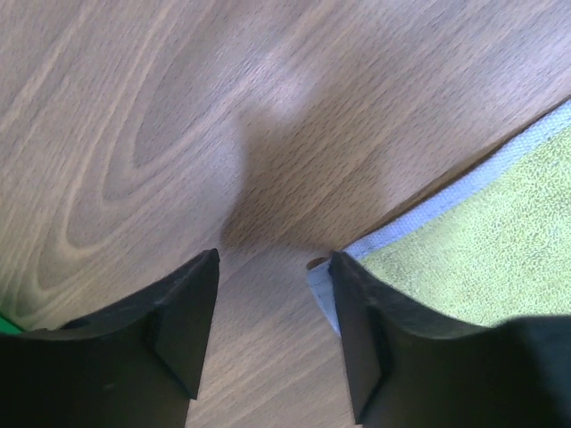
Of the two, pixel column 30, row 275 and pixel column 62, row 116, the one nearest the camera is pixel column 62, row 116.
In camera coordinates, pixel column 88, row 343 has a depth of 5.4 cm.
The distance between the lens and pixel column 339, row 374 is 18.1 cm.
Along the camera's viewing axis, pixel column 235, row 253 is 15.9 cm out.
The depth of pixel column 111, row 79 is 13.5 cm.
